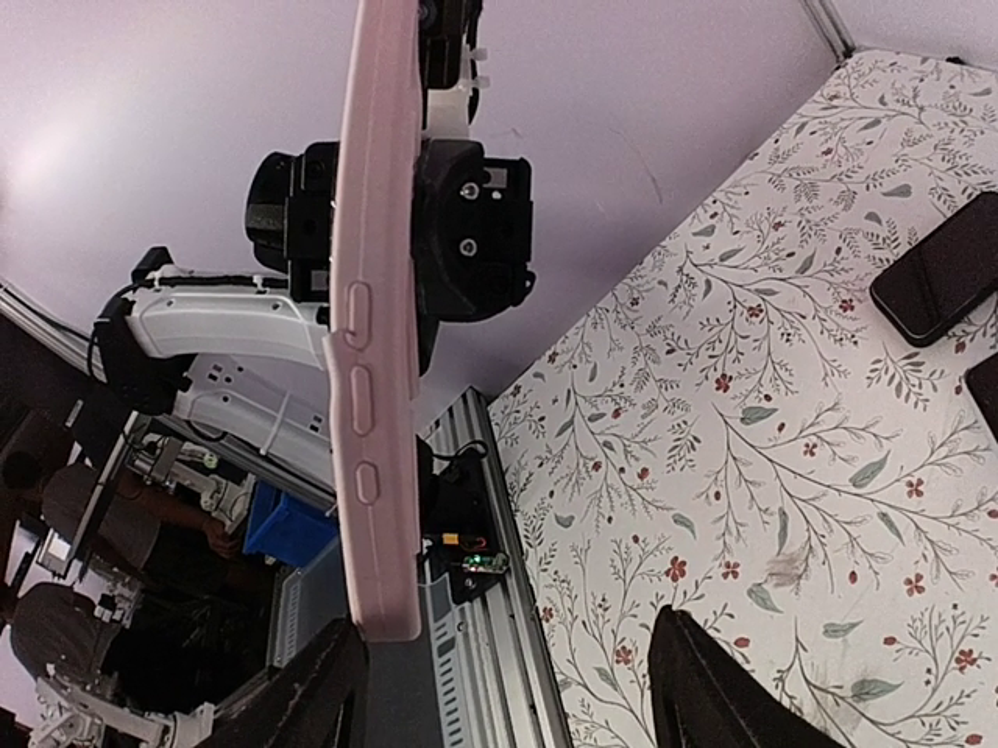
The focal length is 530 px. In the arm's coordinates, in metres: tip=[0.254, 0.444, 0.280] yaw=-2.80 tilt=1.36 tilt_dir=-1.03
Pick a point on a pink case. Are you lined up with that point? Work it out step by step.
Pink case: pixel (371, 295)
Where the gripper would land if lowered vertically: (833, 709)
Gap right in the picture ~ 0.019 m, ignoring height (the point only appears left of the landing spot because of the viewpoint)
Gap up in the picture ~ 0.040 m
Picture right, in the arm's axes = (cos(yaw), sin(yaw)) = (cos(-2.80), sin(-2.80)) = (-0.942, -0.335)
Picture up, in the arm's axes = (-sin(yaw), cos(yaw)) = (0.335, -0.942)
Move = gap right * picture right + gap up * picture up = 0.019 * (-0.942, -0.335) + 0.040 * (0.335, -0.942) = (-0.004, -0.044) m
New position = tip + move = (0.254, 0.444) + (-0.004, -0.044) = (0.250, 0.400) m
Distance to move = sqrt((-0.004)**2 + (-0.044)**2) = 0.044 m
Lined up (within 0.02 m)? 0.044 >= 0.02, so no
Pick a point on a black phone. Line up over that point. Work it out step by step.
Black phone: pixel (944, 276)
Where the gripper would land if lowered vertically: (833, 709)
Gap right in the picture ~ 0.202 m
Gap up in the picture ~ 0.226 m
Picture right, in the arm's axes = (cos(yaw), sin(yaw)) = (cos(-2.80), sin(-2.80)) = (-0.942, -0.335)
Picture up, in the arm's axes = (-sin(yaw), cos(yaw)) = (0.335, -0.942)
Move = gap right * picture right + gap up * picture up = 0.202 * (-0.942, -0.335) + 0.226 * (0.335, -0.942) = (-0.115, -0.281) m
New position = tip + move = (0.254, 0.444) + (-0.115, -0.281) = (0.139, 0.163) m
Distance to move = sqrt((-0.115)**2 + (-0.281)**2) = 0.304 m
Already lined up (within 0.02 m)? 0.304 >= 0.02, so no
